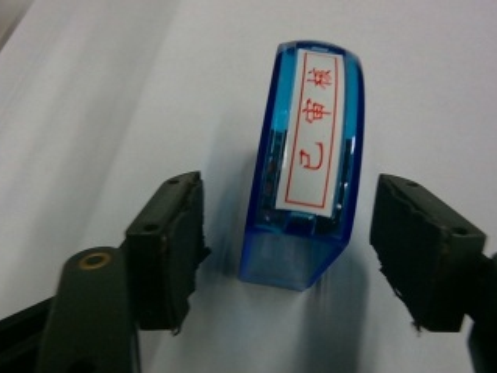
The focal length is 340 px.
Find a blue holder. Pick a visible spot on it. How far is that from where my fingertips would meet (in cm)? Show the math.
Where the fingertips would meet: at (286, 210), depth: about 11.4 cm
Blue holder: at (304, 195), depth: about 6.0 cm
Ahead = object depth - fingertip depth = 6.0 - 11.4 = -5.4 cm
Right of the fingertips: about -0.1 cm
Down from the fingertips: about -0.6 cm
Straight-line distance = sqrt(ahead^2 + right^2 + down^2) = sqrt((-5.4)^2 + (-0.1)^2 + (-0.6)^2) = 5.4 cm
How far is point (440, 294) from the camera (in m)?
0.070
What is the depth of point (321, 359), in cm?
10.1
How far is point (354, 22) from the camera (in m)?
0.160
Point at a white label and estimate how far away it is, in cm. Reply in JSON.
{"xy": [310, 159], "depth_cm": 6.1}
